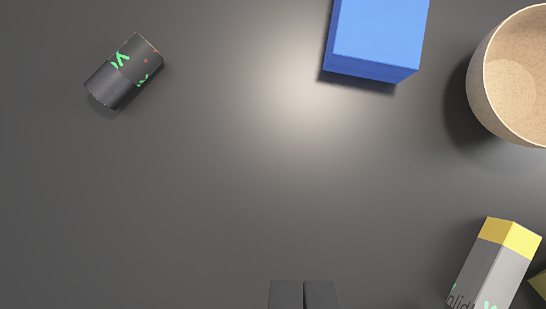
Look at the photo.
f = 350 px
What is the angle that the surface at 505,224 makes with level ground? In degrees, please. 90
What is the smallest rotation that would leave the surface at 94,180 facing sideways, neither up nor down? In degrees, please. 90
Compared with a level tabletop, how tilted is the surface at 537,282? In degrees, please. 90
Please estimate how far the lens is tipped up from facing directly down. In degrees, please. 4
